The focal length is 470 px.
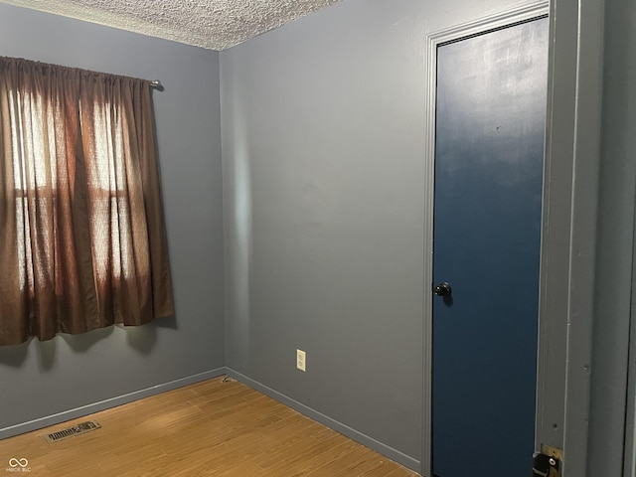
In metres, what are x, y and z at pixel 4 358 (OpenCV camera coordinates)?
(-1.81, 0.69, 2.71)

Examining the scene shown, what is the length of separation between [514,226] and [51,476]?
2501 mm

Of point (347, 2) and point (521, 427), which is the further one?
point (347, 2)

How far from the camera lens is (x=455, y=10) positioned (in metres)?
2.09

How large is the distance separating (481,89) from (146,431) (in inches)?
102

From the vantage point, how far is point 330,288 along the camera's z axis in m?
2.80

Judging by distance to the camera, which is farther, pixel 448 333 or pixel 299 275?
pixel 299 275

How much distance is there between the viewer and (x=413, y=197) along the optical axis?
2.32 metres

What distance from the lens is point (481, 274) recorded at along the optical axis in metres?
2.09

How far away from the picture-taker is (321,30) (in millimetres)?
2738

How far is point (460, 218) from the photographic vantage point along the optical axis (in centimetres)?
215

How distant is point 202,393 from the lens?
3355 millimetres

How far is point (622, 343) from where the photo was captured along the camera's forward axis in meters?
0.51

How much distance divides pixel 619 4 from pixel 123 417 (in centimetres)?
323

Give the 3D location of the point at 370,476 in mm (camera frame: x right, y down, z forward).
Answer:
(260, 1184, 2342)

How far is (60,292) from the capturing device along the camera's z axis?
2834 millimetres

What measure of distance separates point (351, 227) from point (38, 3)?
2.15 meters

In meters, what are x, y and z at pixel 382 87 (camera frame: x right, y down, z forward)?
(0.33, -0.77, 2.42)

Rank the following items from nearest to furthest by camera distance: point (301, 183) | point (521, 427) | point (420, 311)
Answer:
point (521, 427), point (420, 311), point (301, 183)

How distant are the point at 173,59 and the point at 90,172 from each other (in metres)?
1.00

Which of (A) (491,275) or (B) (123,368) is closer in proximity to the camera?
(A) (491,275)

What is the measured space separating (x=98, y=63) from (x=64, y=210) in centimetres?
95

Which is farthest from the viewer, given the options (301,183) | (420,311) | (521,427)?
(301,183)
